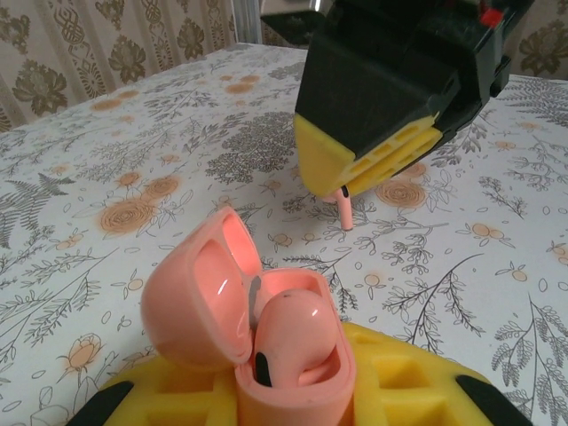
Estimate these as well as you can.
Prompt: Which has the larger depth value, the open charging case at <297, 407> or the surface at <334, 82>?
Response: The surface at <334, 82>.

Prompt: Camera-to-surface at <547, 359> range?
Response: 169 mm.

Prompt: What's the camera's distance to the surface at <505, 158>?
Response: 312 mm.

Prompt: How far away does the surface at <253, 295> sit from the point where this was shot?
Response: 79 mm.

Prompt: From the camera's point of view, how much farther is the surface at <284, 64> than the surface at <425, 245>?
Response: 332 mm.

